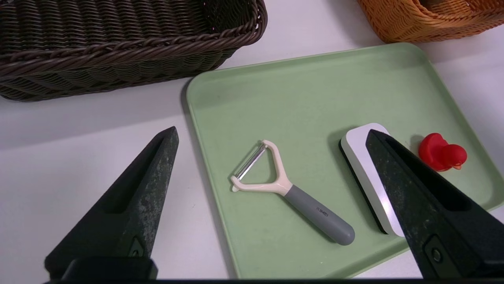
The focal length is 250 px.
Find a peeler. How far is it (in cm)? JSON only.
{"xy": [321, 216], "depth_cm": 26.4}
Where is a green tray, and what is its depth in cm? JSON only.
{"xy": [293, 101], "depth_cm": 33.2}
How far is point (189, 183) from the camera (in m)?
0.27
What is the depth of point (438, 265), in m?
0.08
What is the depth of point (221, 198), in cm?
27.0
